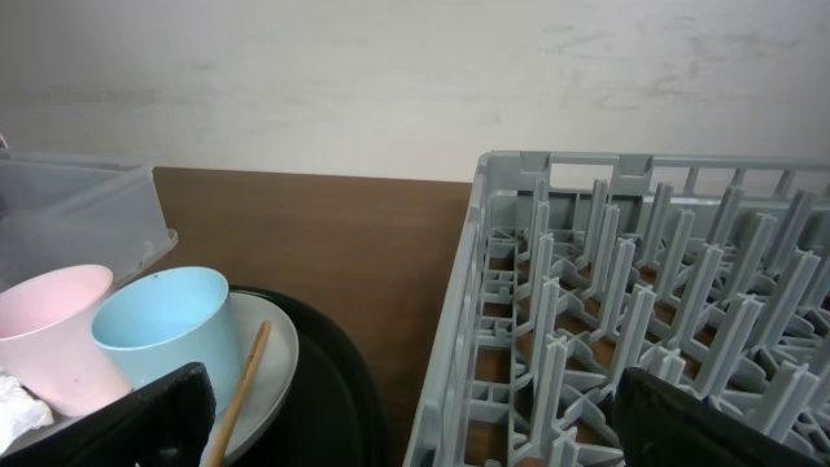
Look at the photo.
> After giving the photo a quarter turn to the left, is the gripper below or above the light-blue cup at (x=162, y=323)?
above
> Which way, right or left, is the wrong direction to pan the camera to centre the pink cup at (x=53, y=357)?
right
